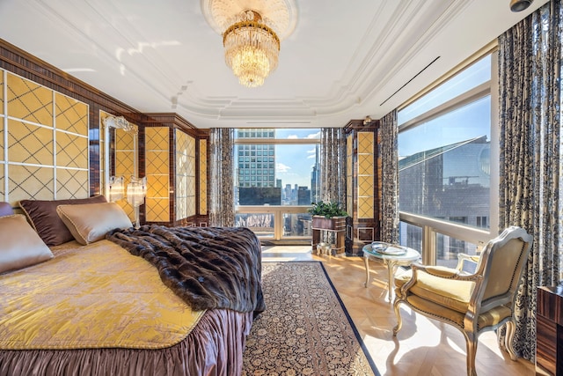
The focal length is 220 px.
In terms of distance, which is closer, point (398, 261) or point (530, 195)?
point (530, 195)

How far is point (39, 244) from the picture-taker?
1736 mm

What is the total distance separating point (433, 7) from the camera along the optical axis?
1.84 meters

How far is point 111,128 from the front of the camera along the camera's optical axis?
3498 mm

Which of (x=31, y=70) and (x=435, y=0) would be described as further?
(x=31, y=70)

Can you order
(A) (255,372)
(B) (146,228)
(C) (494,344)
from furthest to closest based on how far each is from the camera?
(B) (146,228), (C) (494,344), (A) (255,372)

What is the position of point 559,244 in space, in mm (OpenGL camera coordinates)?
(1998, -404, -1608)

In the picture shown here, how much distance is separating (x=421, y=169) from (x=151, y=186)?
4649 millimetres

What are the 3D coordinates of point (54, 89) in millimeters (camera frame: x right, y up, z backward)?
(-2619, 1135, -2582)

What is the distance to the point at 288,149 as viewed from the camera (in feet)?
18.0

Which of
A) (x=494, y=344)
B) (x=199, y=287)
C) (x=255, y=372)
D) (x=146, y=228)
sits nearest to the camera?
(x=199, y=287)

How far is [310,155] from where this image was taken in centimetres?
546

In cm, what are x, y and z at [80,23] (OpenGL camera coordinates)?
(-175, 143, -195)

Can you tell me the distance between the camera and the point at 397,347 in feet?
6.38

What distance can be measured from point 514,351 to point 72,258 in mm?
3619

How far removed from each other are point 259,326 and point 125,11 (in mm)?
3123

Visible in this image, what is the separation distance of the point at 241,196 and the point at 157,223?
1925 millimetres

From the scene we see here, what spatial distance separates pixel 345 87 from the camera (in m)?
3.41

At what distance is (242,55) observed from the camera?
195cm

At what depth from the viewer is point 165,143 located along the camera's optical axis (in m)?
4.12

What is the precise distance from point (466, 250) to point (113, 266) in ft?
11.8

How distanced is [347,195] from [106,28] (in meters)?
4.61

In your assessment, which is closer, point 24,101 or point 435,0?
point 435,0
